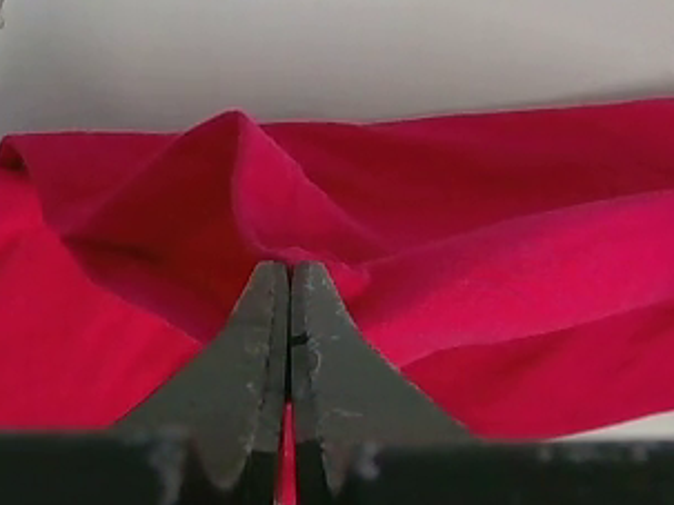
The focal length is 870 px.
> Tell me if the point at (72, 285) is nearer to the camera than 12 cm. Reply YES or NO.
NO
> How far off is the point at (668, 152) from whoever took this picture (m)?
0.431 m
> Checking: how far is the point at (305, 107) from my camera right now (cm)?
31.3 cm
